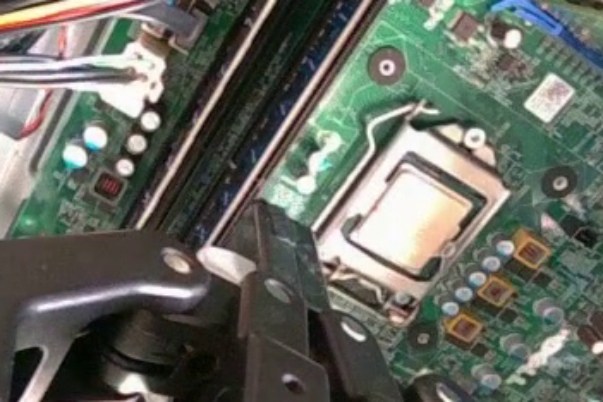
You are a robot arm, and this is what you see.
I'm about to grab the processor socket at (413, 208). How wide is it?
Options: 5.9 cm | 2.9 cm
5.9 cm
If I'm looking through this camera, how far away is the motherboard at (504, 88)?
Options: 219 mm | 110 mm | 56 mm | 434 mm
219 mm
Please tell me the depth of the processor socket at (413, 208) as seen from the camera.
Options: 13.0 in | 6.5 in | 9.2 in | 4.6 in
9.2 in
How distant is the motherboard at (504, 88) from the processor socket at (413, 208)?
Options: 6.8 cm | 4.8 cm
4.8 cm
